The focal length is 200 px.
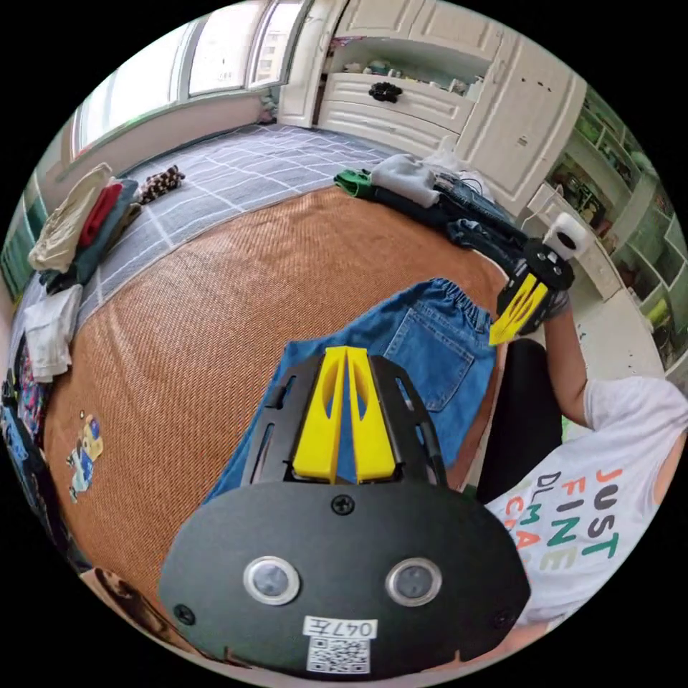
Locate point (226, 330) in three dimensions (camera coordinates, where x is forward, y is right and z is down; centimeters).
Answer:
(44.9, -29.6, -4.4)

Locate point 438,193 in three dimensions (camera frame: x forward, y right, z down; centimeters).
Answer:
(80.2, 48.2, -81.0)

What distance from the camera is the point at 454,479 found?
1.353 ft

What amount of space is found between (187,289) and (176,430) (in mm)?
395

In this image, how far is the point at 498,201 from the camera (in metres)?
1.347

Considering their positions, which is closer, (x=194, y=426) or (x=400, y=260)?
(x=194, y=426)

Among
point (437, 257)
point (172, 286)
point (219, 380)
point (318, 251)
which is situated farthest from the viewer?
point (437, 257)

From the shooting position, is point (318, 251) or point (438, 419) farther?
point (318, 251)

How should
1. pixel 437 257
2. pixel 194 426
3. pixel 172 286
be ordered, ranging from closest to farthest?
1. pixel 194 426
2. pixel 172 286
3. pixel 437 257

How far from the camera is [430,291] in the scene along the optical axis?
55.4 cm

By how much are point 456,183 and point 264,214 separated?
1266mm

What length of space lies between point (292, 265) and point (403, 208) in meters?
0.742

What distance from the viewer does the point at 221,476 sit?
30.0cm

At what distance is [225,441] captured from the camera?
0.338m

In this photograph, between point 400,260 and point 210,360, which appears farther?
point 400,260

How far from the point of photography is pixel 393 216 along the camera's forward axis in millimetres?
899

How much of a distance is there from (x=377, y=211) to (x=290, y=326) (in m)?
0.810

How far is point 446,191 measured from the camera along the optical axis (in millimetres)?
854

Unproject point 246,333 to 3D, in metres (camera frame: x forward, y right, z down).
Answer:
(0.458, -0.244, -0.036)

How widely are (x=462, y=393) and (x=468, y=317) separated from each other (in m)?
0.242

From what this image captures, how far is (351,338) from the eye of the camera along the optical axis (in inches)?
18.24

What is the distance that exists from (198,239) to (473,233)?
4.381 ft

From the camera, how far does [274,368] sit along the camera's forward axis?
17.08 inches
